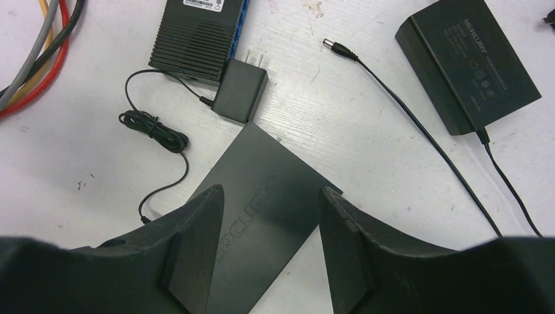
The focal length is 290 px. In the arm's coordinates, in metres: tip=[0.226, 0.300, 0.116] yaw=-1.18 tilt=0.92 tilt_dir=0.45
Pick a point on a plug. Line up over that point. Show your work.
Plug: at (243, 82)
Spot straight below the gripper: (280, 182)
Offset right in the image ≈ -0.030 m
Offset up in the image ≈ 0.086 m
Image right, in the arm's axes = (cos(yaw), sin(yaw)) = (cos(-1.18), sin(-1.18)) = (0.381, -0.925)
Image up, in the arm's axes = (-sin(yaw), cos(yaw)) = (0.925, 0.381)
Move = offset right × image right + offset up × image up = -0.030 × (0.381, -0.925) + 0.086 × (0.925, 0.381) = (0.068, 0.061) m
New position = tip + move = (0.226, 0.300) + (0.068, 0.061) = (0.294, 0.361) m
Length of the move = √(0.068² + 0.061²) = 0.091 m
Lined up before moving (within 0.02 m)? 0.091 ≥ 0.02, so no
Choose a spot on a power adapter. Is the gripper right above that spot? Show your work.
Power adapter: at (474, 78)
Spot straight below the gripper: (280, 182)
Offset right in the image ≈ 0.152 m
Offset up in the image ≈ 0.081 m
Image right, in the arm's axes = (cos(yaw), sin(yaw)) = (cos(-1.18), sin(-1.18)) = (0.381, -0.925)
Image up, in the arm's axes = (-sin(yaw), cos(yaw)) = (0.925, 0.381)
Move = offset right × image right + offset up × image up = 0.152 × (0.381, -0.925) + 0.081 × (0.925, 0.381) = (0.133, -0.110) m
New position = tip + move = (0.226, 0.300) + (0.133, -0.110) = (0.359, 0.190) m
Length of the move = √(0.133² + (-0.110)²) = 0.173 m
Lined up (within 0.02 m)? 0.173 ≥ 0.02, so no
